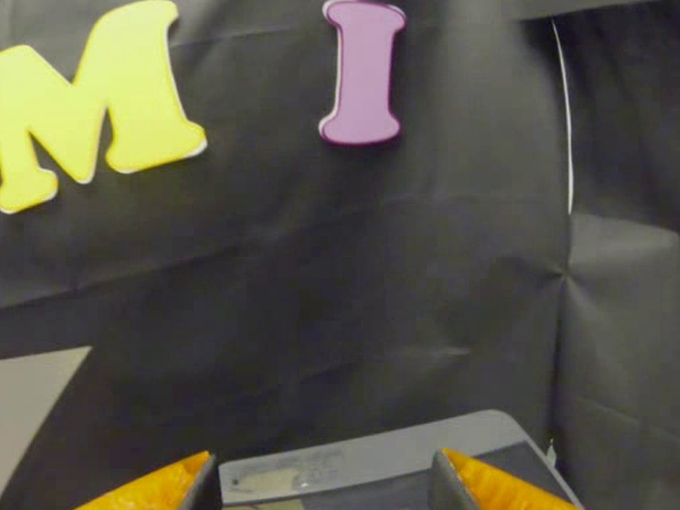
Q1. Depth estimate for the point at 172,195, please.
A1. Somewhere near 593 mm.

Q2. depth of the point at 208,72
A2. 529 mm from the camera.

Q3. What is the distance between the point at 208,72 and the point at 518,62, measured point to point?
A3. My estimate is 479 mm.

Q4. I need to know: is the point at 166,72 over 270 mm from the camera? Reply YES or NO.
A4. YES

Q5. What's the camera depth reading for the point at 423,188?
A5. Its depth is about 695 mm.

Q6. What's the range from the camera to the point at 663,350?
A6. Its depth is about 501 mm.

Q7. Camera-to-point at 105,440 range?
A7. Depth: 313 mm.

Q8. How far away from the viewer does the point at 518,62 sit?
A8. Roughly 586 mm from the viewpoint.

